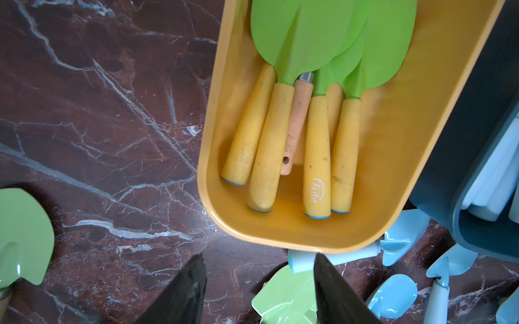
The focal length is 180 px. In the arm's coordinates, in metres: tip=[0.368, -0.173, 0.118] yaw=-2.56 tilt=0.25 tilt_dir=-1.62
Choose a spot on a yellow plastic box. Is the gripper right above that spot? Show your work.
Yellow plastic box: at (398, 145)
Going straight down, the gripper lands at: (247, 200)
Gap right in the picture ≈ 0.133 m
Gap up in the picture ≈ 0.043 m
Picture right, in the arm's axes = (cos(yaw), sin(yaw)) = (cos(-2.56), sin(-2.56)) = (-0.836, -0.549)
Picture up, in the arm's axes = (-sin(yaw), cos(yaw)) = (0.549, -0.836)
Move = gap right · picture right + gap up · picture up = 0.133 · (-0.836, -0.549) + 0.043 · (0.549, -0.836) = (-0.088, -0.109) m
Goal = tip + move = (0.368, -0.173) + (-0.088, -0.109) = (0.280, -0.282) m
Length of the move = √((-0.088)² + (-0.109)²) = 0.140 m
Lined up (within 0.02 m)? 0.140 ≥ 0.02, so no
